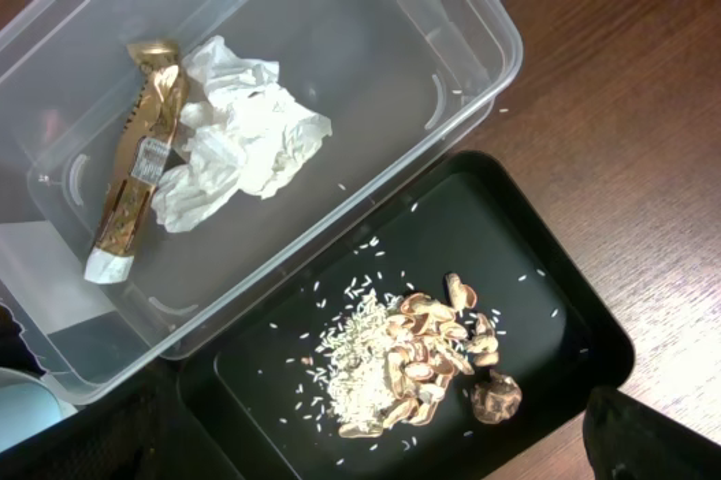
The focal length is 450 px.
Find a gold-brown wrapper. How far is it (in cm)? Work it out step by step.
Location: (151, 123)
Opposite edges: (118, 280), (163, 40)
Size in pixels = sqrt((163 - 118)**2 + (280 - 40)**2) = 244 px
Physical size ~ 16.9 cm
Depth = focal length * physical size / size in pixels = 450 * 16.9 / 244 = 31.2 cm
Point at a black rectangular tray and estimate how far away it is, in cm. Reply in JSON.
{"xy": [459, 224], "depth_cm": 32.2}
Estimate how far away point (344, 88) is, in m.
0.32
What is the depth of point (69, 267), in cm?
30.8
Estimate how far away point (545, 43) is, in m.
0.31
